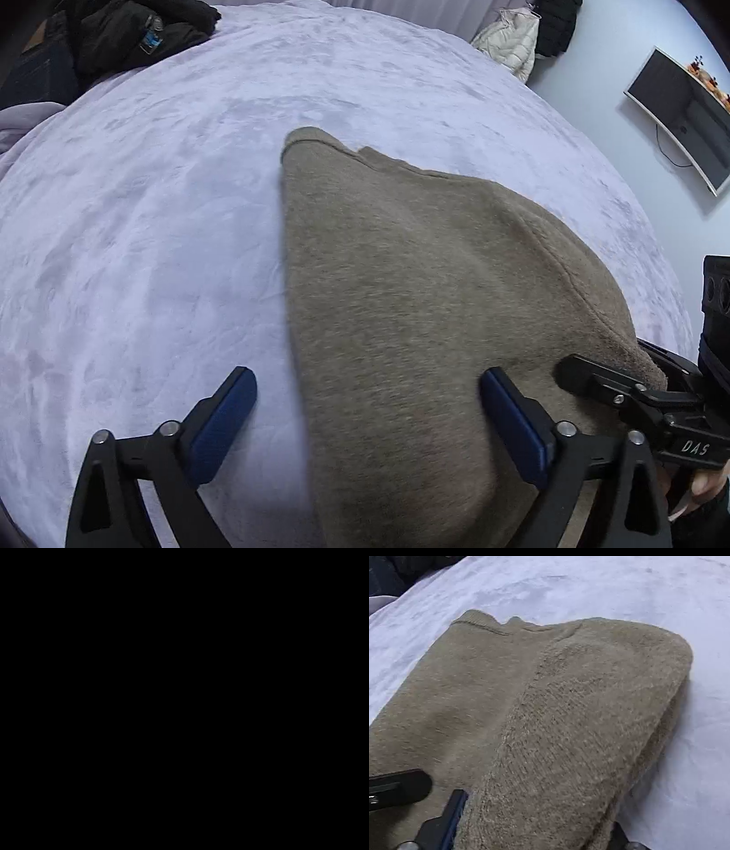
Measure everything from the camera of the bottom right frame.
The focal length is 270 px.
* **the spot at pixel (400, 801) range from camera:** 12 cm
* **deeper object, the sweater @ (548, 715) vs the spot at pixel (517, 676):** the spot at pixel (517, 676)
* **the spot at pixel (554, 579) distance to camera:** 35 cm
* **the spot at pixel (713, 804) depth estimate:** 11 cm
